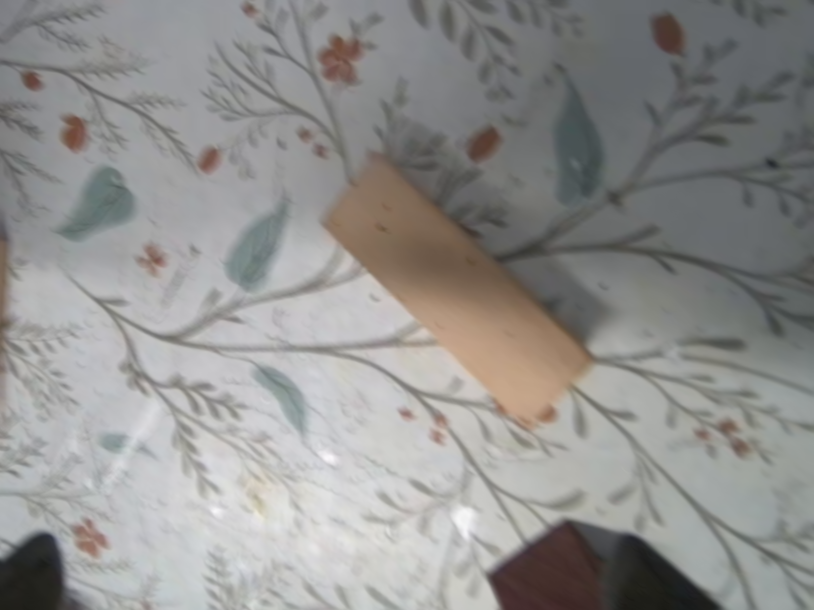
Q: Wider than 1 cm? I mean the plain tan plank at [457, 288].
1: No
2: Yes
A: 2
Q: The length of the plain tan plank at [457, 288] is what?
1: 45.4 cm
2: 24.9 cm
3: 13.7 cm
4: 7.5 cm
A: 4
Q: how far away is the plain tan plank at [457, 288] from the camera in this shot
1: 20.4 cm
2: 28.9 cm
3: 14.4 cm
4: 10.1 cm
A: 3
